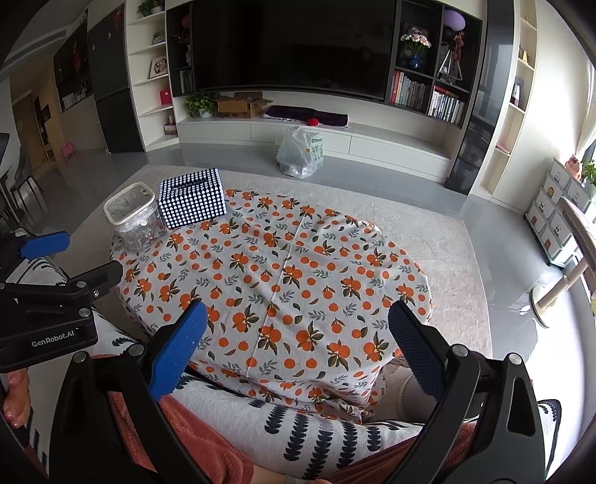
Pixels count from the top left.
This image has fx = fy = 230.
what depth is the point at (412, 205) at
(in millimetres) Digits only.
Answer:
1427
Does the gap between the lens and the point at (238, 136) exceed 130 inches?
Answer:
No
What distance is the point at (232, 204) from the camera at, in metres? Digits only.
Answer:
0.696
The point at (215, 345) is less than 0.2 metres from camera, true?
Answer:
No
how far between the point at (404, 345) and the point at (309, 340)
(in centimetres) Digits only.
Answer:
35.8
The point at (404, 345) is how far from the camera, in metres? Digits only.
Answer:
0.090
